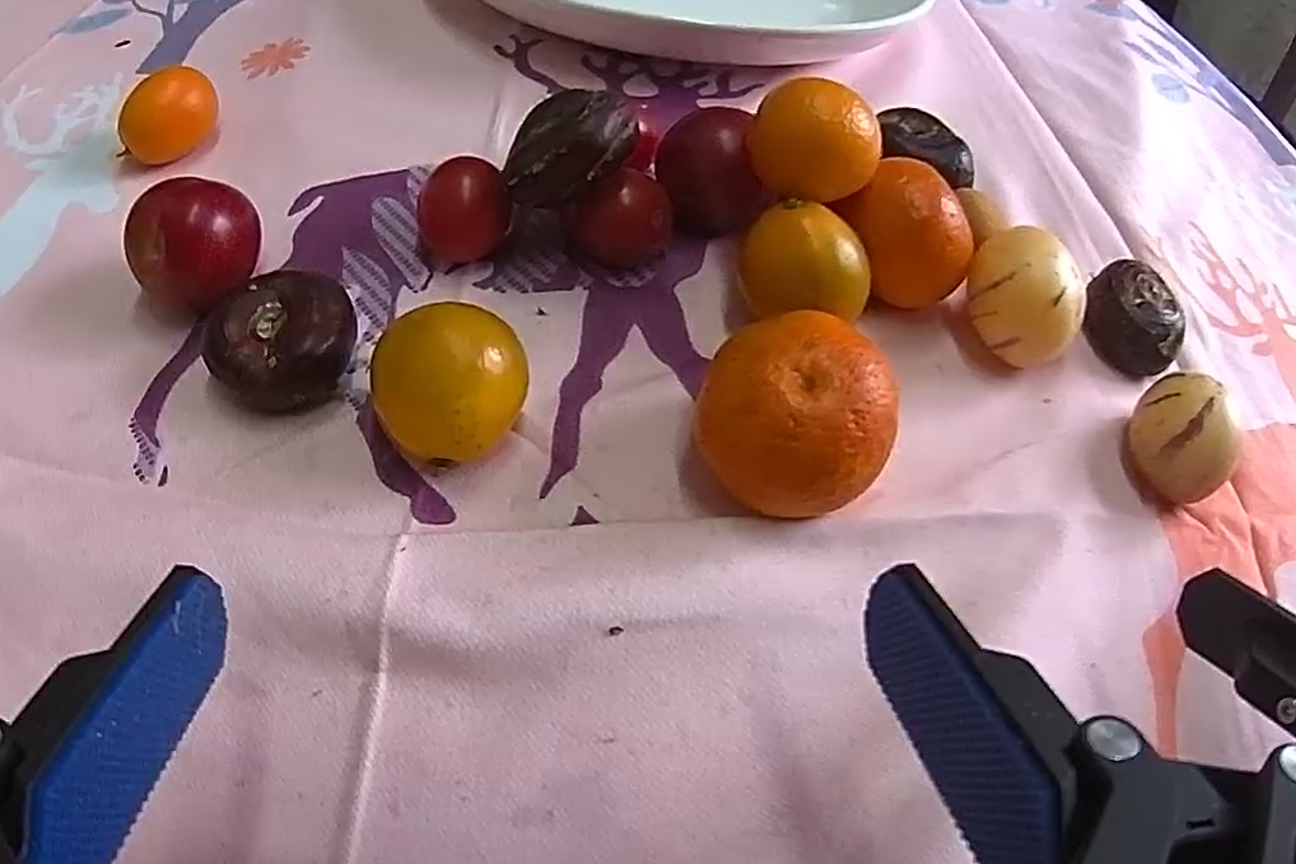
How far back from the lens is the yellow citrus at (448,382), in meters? 0.170 m
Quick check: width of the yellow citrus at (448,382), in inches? 1.4 in
